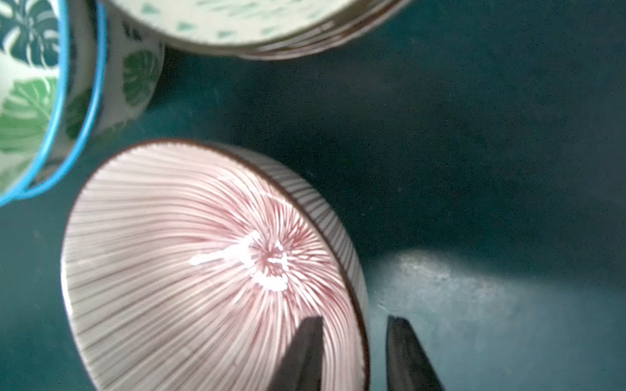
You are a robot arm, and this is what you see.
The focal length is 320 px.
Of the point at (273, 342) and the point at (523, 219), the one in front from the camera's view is the point at (523, 219).
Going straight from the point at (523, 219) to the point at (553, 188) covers fifteen millimetres.
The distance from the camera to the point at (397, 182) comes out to one hundred thirty-six millimetres.
